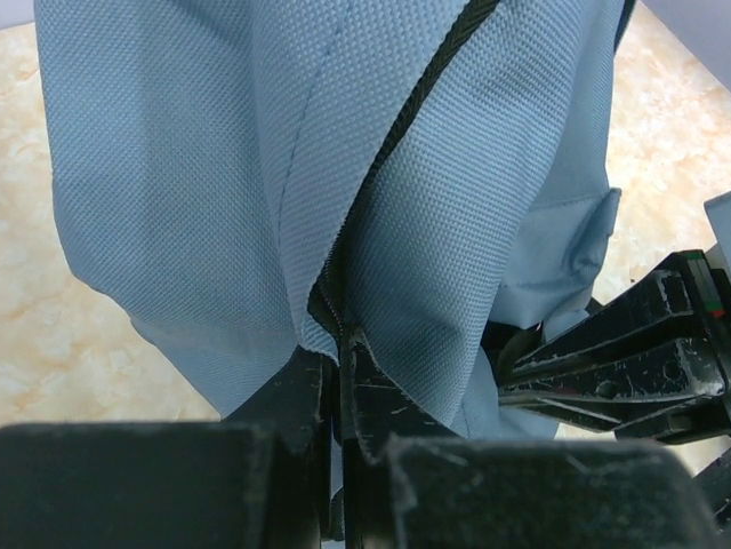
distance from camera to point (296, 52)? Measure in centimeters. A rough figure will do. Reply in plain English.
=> Point (296, 52) appears at a camera distance of 8 centimeters.
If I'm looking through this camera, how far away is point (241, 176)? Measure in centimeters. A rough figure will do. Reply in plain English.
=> The distance between the lens and point (241, 176) is 11 centimeters.
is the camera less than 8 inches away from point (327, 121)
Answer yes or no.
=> Yes.
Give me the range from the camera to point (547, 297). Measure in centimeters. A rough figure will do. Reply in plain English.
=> Point (547, 297) lies at roughly 27 centimeters from the camera.
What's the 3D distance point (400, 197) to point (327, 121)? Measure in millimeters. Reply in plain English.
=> Between point (400, 197) and point (327, 121), the distance is 23 millimeters.
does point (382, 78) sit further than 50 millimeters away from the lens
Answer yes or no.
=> Yes.
